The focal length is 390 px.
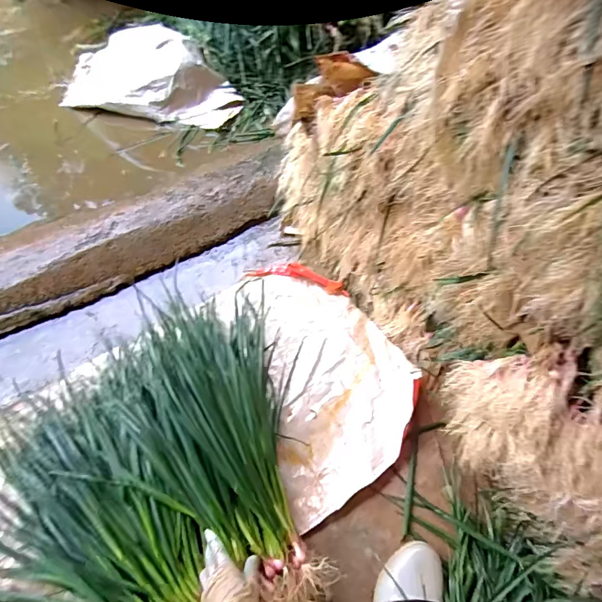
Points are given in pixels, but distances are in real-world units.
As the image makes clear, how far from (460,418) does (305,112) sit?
2.425 feet

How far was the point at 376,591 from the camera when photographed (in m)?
0.61

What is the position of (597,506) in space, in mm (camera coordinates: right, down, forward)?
(375, 260, 489)

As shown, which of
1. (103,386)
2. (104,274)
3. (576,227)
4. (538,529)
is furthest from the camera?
(104,274)

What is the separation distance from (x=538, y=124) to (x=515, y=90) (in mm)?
51

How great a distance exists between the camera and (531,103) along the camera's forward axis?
18.27 inches

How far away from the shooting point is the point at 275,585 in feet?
1.88

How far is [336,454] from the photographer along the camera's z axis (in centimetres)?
73.7

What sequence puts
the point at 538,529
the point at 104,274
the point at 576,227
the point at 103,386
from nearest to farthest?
the point at 576,227 < the point at 538,529 < the point at 103,386 < the point at 104,274

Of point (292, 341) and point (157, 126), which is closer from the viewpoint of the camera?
point (292, 341)

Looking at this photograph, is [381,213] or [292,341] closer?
[381,213]

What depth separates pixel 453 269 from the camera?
1.924 feet

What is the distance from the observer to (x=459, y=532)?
0.65m

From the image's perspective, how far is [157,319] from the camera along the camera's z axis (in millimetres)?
775

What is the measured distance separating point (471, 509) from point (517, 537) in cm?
7.4

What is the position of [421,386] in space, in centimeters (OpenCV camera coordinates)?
(24.0, 17.1, 77.2)

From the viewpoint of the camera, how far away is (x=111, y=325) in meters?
0.90

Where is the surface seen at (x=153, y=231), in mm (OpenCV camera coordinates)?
(-380, -177, 997)

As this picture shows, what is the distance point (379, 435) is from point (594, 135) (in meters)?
0.57

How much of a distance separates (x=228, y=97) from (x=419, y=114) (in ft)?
3.01

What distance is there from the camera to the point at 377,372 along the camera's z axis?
0.81 metres

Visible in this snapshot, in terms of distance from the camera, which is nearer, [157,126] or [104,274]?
[104,274]

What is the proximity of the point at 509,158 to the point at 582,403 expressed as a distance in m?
0.33
